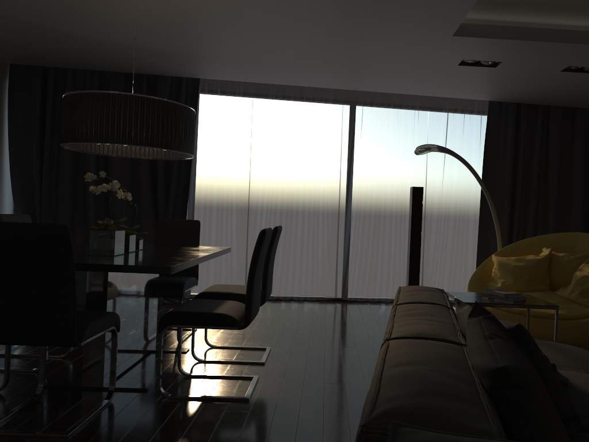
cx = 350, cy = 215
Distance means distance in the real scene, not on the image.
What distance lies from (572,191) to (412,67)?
2.86 metres

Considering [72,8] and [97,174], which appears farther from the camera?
[97,174]

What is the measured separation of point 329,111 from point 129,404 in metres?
4.31

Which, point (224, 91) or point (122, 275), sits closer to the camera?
point (122, 275)

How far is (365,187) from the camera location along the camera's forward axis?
20.8ft

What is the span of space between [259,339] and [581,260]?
9.49 feet

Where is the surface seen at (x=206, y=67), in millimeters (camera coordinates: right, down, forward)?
(-1447, -1504, 5113)

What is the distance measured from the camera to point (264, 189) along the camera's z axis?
6062 mm

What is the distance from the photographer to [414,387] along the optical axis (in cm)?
112

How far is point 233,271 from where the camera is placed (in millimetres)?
6047

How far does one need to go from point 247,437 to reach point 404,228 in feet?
14.1

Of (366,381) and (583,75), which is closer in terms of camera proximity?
(366,381)

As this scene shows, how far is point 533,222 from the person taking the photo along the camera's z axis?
622 cm

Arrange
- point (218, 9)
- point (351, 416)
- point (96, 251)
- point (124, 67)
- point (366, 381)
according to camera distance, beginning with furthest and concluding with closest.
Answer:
point (124, 67)
point (218, 9)
point (366, 381)
point (96, 251)
point (351, 416)

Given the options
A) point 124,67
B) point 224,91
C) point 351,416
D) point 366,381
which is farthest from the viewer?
point 224,91

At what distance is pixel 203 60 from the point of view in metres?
4.90

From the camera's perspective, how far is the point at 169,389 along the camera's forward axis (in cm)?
295

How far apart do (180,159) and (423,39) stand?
6.94ft

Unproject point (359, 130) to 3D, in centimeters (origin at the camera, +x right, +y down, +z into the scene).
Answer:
(12, -105, 622)

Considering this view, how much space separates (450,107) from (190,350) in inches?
171

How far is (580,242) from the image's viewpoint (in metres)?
4.80

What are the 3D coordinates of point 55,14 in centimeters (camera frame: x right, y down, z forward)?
(-225, -154, 387)

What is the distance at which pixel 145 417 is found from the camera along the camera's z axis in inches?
100
